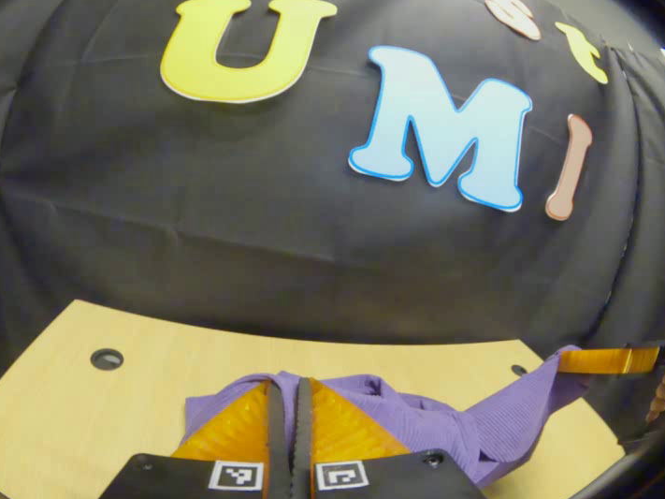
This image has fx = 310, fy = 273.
Query: Can you tell how far pixel (109, 436) is from the camera? Roughly is fine.
Result: 23 cm
Query: Between pixel (136, 394) and the wooden table at (84, 408), which is nearer the lens?
Result: the wooden table at (84, 408)
Query: Please tell me the depth of pixel (281, 185) as seen from the camera. Roughly is fine.
Result: 54 cm
